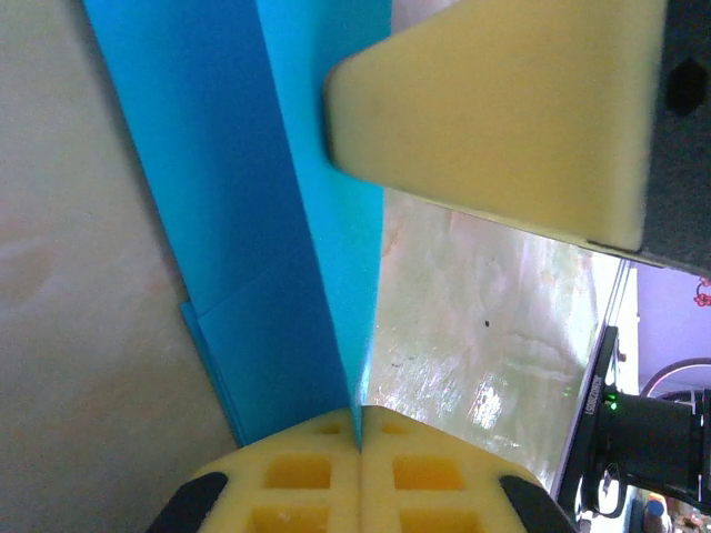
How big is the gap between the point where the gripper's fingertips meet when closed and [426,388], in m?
0.046

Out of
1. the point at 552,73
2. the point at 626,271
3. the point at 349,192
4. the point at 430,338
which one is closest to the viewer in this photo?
the point at 552,73

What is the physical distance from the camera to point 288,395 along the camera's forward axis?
0.080m

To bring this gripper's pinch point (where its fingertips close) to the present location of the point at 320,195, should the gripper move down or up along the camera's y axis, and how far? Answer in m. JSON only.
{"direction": "up", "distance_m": 0.041}

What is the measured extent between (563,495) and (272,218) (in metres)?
0.312

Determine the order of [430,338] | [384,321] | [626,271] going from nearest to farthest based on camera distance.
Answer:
1. [384,321]
2. [430,338]
3. [626,271]

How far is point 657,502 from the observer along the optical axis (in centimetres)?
50.6

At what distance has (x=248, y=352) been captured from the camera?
7.5cm

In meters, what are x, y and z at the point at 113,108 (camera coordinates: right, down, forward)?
(-0.034, -0.022, 0.060)

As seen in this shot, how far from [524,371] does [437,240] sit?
0.115m

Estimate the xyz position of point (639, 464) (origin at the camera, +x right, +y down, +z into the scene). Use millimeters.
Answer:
(208, 146, 317)

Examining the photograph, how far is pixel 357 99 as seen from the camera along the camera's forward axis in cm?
5.8

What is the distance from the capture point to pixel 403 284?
12.2 cm

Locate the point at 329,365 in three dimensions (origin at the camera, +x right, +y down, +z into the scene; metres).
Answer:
(-0.005, 0.018, 0.081)

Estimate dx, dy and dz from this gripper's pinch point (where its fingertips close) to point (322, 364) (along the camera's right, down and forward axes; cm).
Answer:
(-0.7, -1.2, -1.5)

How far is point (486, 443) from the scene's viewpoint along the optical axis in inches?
7.02

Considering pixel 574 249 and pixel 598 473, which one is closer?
pixel 574 249

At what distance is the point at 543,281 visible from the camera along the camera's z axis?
0.236 m

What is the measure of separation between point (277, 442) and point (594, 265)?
35.4cm

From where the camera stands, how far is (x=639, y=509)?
511 mm

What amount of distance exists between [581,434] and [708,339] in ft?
1.331

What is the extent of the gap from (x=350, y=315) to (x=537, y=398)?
0.192 metres

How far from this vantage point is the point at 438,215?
0.449ft

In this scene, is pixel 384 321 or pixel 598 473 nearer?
pixel 384 321

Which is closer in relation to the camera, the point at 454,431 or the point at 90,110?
the point at 90,110

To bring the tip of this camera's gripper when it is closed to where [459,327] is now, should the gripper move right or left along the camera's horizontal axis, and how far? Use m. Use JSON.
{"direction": "right", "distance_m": 0.035}

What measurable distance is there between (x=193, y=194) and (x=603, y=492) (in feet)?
1.264
